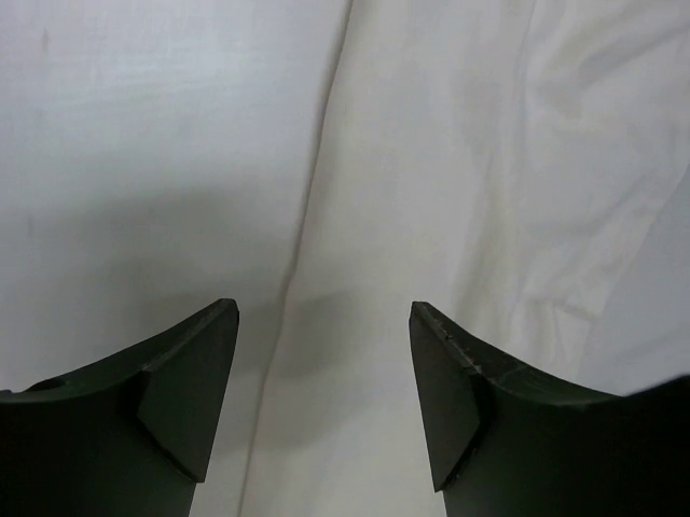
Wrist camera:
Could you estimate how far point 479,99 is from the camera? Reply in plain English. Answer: 217 mm.
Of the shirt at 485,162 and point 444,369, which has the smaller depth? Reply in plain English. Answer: Should be point 444,369.
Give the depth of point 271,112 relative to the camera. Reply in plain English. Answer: I'd estimate 180 mm.
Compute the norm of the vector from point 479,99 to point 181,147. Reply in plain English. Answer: Roughly 149 mm.
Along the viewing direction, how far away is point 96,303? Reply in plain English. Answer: It's about 172 mm away.
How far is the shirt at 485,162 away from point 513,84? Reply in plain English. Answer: Somewhere around 43 mm.
